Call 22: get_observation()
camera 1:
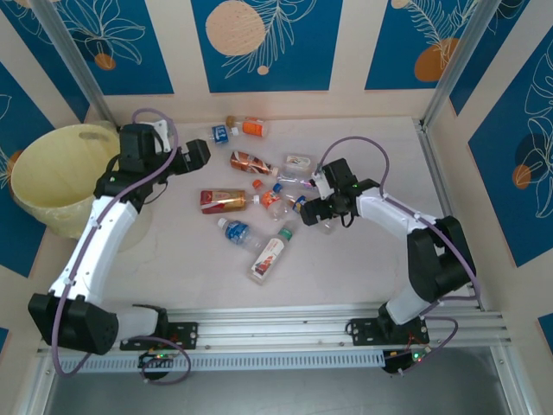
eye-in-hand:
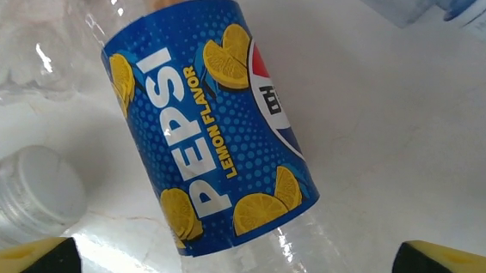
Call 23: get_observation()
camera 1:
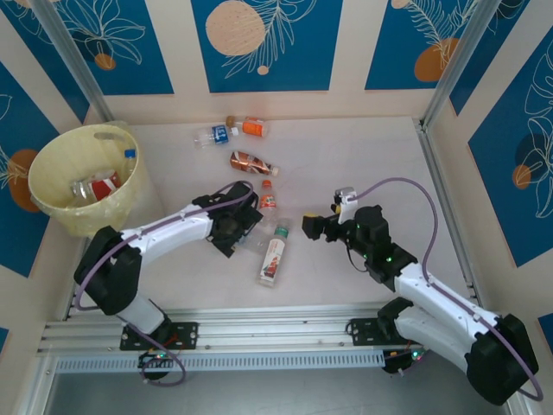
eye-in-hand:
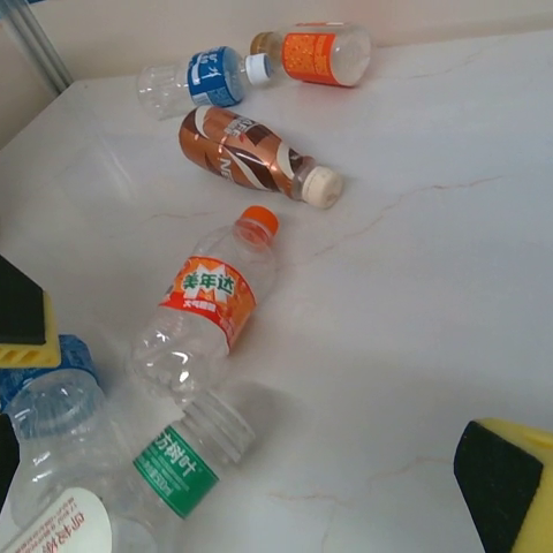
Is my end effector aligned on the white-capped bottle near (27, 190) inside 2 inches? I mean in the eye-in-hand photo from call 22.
no
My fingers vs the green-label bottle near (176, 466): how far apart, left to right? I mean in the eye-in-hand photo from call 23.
1.1 inches to the left
